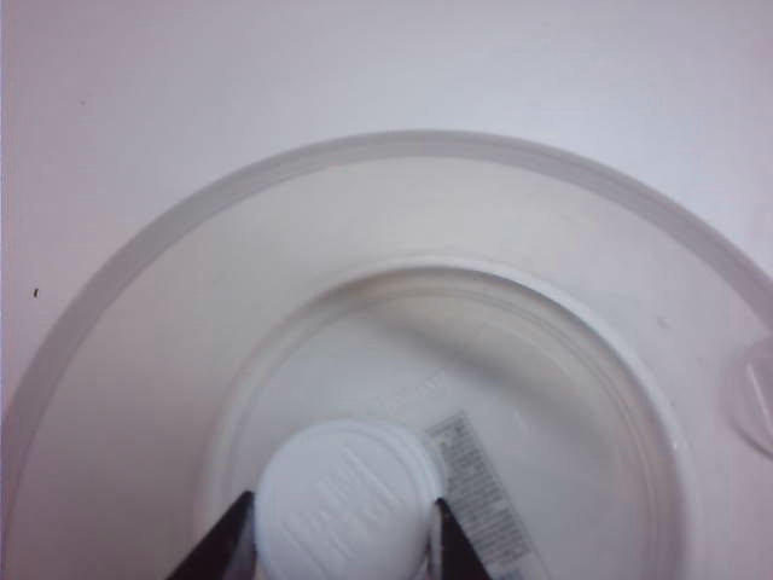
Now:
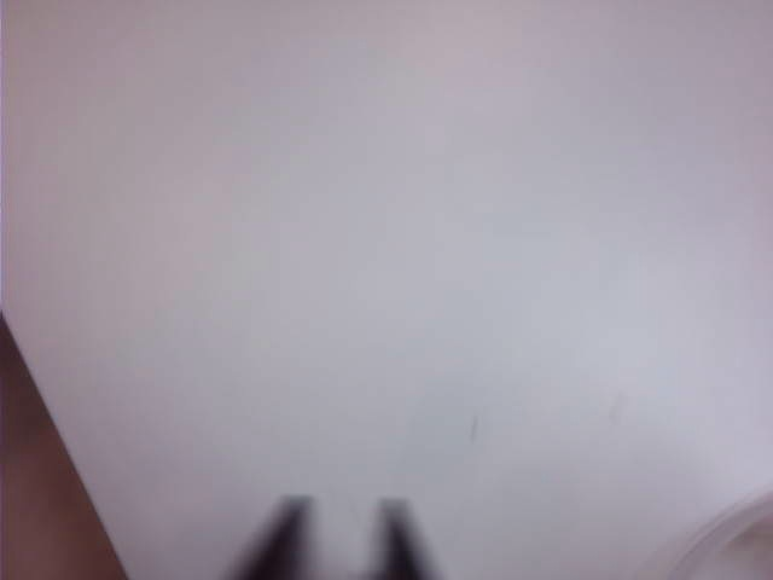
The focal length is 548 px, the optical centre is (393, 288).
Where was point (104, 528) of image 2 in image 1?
out of view
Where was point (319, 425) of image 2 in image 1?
out of view
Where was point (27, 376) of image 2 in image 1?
out of view
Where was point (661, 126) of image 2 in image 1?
out of view
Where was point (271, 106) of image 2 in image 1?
out of view
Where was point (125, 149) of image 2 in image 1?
out of view
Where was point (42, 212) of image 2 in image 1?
out of view
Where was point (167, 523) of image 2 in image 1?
out of view
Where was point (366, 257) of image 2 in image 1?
out of view
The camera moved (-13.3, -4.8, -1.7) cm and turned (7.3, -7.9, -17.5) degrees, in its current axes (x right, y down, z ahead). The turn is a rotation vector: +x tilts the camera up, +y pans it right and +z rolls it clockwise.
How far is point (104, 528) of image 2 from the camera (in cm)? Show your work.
Same point in image 1: out of view, so can't triangulate
Depth ≈ 24.2 cm
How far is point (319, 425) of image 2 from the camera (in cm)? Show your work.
Same point in image 1: out of view, so can't triangulate
Depth ≈ 24.1 cm
